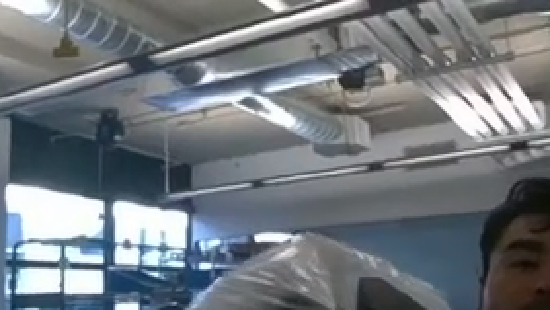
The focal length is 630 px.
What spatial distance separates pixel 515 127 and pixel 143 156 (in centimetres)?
333.5

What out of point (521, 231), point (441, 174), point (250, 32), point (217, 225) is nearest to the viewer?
point (521, 231)

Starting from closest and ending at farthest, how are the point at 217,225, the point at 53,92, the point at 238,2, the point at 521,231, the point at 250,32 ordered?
the point at 521,231, the point at 250,32, the point at 53,92, the point at 238,2, the point at 217,225

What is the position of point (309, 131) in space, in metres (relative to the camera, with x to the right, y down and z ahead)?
(0.281, -0.184, 5.176)

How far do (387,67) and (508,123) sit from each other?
50.60 inches

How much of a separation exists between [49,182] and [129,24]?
2.21m

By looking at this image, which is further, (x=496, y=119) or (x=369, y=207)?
(x=369, y=207)

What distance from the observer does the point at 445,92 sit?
4.27 metres

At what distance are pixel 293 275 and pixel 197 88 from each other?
4235 millimetres

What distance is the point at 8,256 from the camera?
15.938 feet

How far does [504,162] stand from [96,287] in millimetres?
3638

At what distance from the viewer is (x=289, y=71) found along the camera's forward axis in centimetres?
393.2

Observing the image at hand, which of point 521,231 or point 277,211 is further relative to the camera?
point 277,211

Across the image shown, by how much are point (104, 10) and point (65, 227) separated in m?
2.40

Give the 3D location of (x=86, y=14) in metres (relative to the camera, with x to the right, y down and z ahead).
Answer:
(-0.976, -0.725, 3.366)

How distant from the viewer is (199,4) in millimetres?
3798

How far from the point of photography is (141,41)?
358.2 centimetres

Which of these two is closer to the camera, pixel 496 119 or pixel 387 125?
pixel 496 119

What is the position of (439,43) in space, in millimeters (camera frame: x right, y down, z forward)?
(1001, -670, 3852)

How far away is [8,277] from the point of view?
480.3cm

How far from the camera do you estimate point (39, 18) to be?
3323 millimetres

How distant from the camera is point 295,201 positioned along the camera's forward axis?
5.97 metres

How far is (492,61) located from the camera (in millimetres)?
3918
